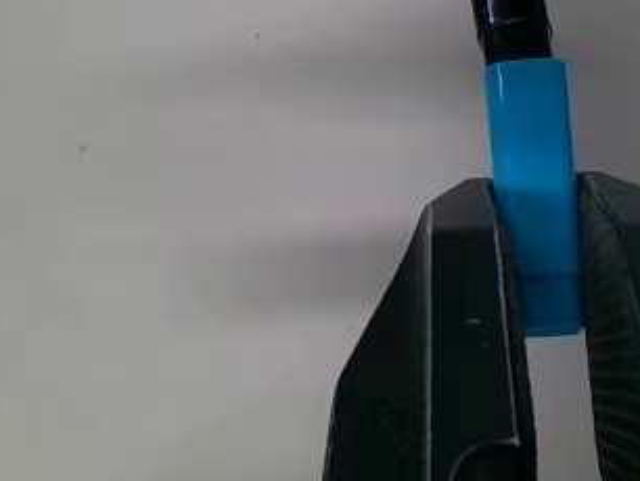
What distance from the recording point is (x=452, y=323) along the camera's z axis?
0.228 ft

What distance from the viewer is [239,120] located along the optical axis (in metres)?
0.165

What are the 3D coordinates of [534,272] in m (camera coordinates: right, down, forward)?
(0.024, 0.004, 0.092)

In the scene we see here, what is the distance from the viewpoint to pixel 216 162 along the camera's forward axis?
163 millimetres

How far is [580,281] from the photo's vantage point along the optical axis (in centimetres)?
9.1

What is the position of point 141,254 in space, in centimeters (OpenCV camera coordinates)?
(-3.3, 0.2, 15.8)

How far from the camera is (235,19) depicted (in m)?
0.170

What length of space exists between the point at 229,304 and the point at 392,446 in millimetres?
94

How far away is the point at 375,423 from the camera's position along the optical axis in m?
0.065

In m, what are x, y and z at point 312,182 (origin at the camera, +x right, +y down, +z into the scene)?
(-0.001, -0.011, 0.161)

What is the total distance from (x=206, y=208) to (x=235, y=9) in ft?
0.140

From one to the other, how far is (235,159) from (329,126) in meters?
0.019

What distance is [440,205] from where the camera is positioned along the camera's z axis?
87mm

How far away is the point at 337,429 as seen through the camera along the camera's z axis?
0.214ft

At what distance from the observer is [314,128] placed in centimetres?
16.4
